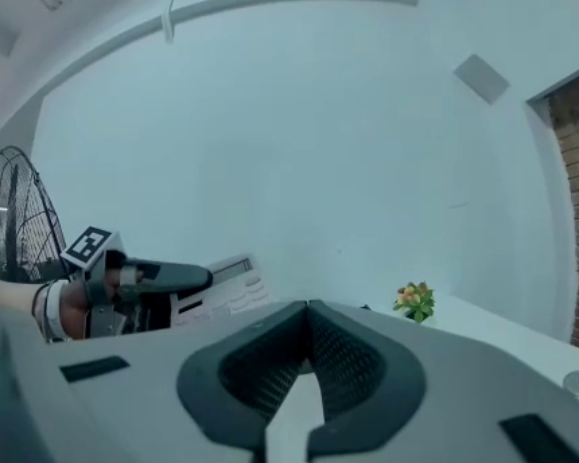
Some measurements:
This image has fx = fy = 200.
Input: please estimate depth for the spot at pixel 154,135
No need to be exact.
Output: Approx. 65 cm.
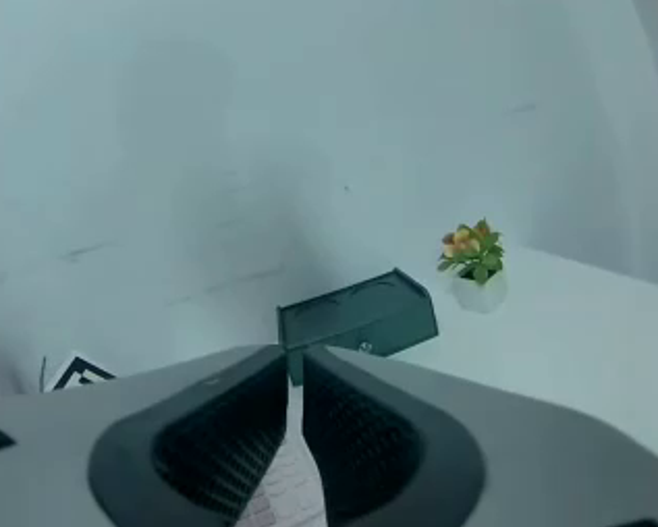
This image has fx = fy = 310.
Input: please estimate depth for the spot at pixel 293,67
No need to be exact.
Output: Approx. 53 cm.
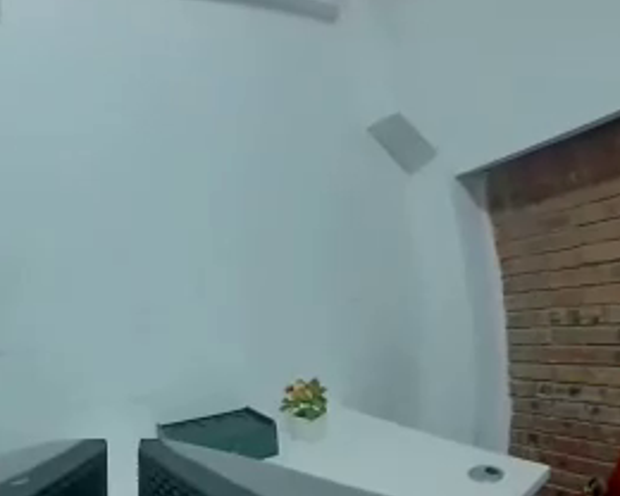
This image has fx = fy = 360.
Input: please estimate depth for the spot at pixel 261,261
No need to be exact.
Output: Approx. 105 cm.
